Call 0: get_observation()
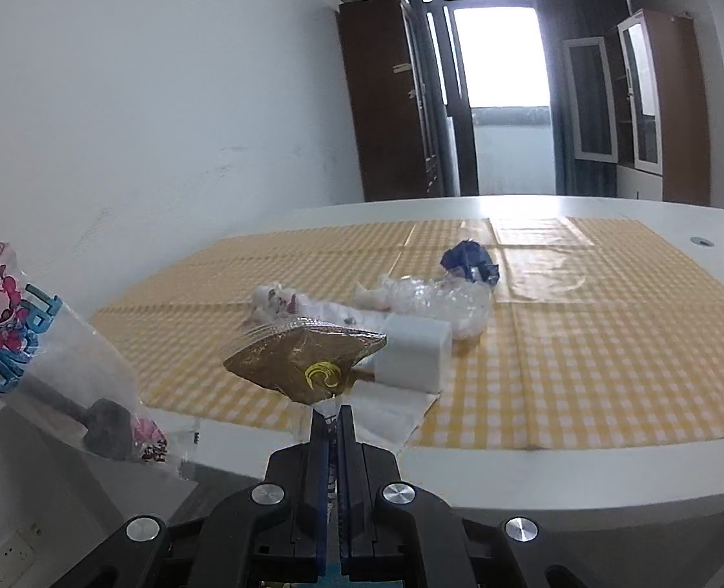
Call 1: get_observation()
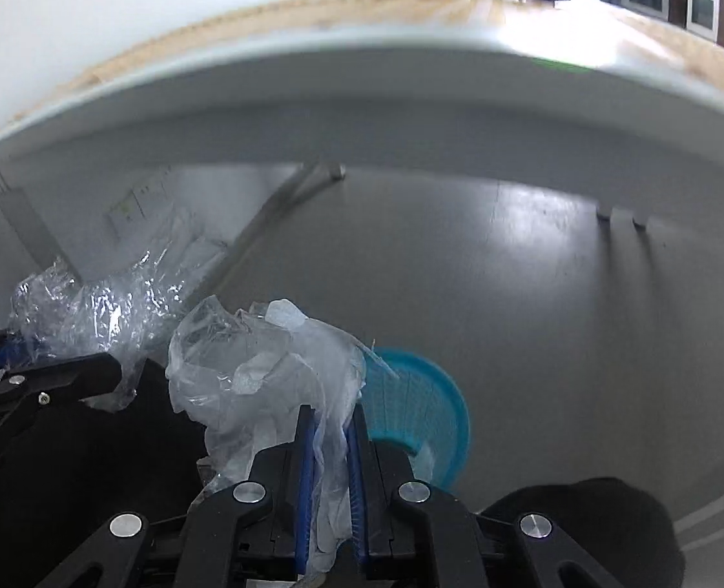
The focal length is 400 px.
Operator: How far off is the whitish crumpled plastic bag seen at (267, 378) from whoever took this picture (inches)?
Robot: ~5.0 inches
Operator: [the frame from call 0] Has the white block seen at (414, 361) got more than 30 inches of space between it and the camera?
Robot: nope
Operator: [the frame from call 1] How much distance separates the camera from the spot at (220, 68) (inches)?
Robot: ~5.9 inches
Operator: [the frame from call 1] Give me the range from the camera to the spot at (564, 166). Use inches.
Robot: ~5.4 inches
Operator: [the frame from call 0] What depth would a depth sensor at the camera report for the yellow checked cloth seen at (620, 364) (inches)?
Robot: ~13.3 inches
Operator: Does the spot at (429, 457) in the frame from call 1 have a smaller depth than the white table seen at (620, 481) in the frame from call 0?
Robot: nope
